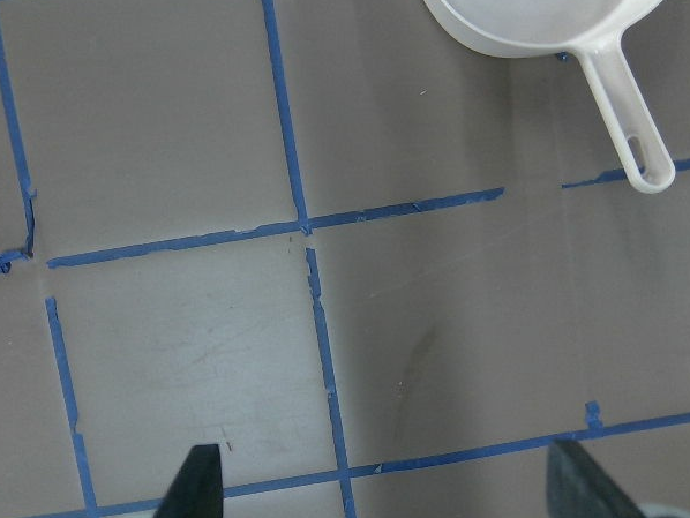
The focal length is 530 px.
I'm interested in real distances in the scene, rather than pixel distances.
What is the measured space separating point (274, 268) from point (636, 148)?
322mm

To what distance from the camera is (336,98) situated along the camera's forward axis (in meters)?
0.478

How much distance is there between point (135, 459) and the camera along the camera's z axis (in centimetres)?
49.7

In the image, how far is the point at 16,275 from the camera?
1.575 feet

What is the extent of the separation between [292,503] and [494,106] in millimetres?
412

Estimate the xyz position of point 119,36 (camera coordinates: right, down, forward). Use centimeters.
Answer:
(-19.7, -19.5, 46.7)

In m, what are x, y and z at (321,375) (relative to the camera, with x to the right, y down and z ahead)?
(-0.022, 0.108, 0.497)

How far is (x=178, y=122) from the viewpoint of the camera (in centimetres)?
47.5

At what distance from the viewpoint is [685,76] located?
0.486m

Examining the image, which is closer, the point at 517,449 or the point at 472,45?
the point at 472,45

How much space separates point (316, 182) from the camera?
1.584 ft

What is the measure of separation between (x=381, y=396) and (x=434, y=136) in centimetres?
24.3

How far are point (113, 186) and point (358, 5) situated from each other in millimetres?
270

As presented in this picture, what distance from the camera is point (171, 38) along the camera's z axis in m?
0.469

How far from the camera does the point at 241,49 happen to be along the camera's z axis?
47.1cm

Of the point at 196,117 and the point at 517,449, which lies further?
the point at 517,449

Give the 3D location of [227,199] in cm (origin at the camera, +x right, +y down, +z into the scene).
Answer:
(-10.5, -5.4, 48.1)

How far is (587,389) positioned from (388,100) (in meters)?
0.327

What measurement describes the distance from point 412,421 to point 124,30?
1.436 feet

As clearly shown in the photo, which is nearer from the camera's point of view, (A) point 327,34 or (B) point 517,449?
(A) point 327,34

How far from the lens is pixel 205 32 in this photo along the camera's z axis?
0.469m
